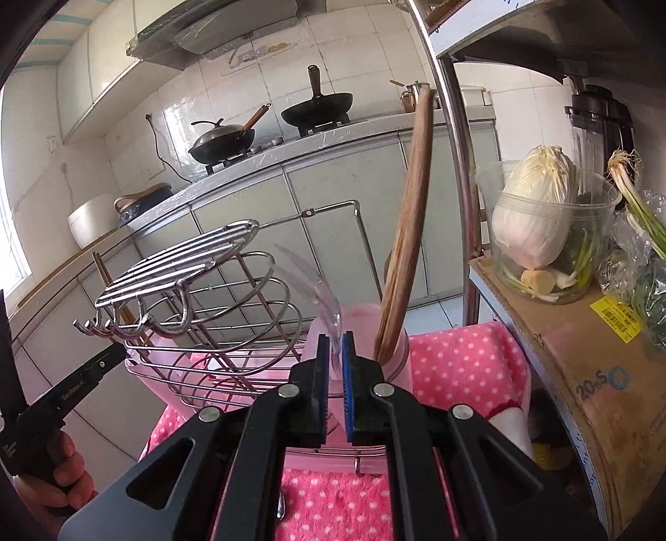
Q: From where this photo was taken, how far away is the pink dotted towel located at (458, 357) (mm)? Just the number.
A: 273
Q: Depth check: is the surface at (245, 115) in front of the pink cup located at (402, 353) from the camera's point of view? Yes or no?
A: No.
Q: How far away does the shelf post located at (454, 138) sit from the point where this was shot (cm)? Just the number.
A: 32.5
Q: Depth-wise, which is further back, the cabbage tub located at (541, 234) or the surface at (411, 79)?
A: surface at (411, 79)
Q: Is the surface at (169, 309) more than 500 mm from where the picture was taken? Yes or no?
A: Yes.
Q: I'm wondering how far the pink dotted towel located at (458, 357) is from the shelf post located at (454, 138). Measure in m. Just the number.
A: 0.317
